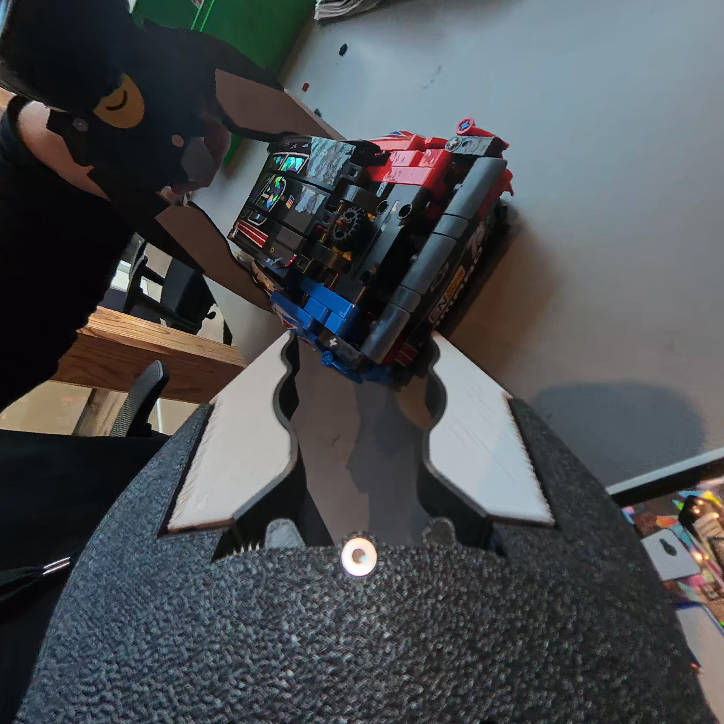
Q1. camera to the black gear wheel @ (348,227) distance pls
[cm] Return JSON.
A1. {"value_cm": 14.3}

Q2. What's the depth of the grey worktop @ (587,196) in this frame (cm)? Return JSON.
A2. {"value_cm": 13.3}

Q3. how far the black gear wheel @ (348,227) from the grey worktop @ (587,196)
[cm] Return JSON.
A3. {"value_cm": 10.6}

